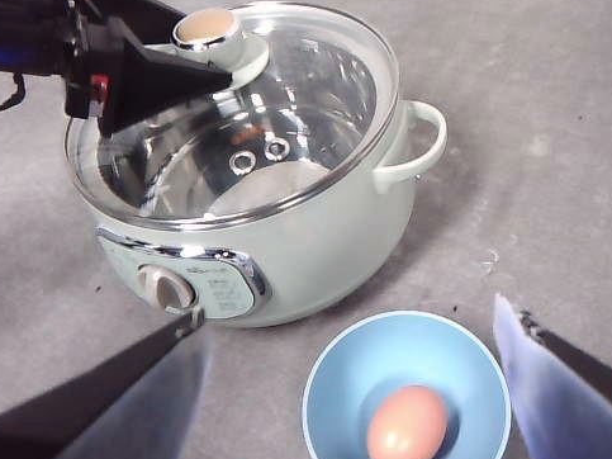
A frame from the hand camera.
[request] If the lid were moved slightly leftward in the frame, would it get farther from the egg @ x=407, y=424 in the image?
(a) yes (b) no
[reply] a
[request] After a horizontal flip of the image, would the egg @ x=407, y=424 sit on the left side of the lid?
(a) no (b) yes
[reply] b
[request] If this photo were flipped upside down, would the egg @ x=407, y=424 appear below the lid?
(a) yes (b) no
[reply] b
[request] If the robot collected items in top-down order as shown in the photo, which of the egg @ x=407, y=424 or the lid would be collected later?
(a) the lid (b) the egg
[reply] b
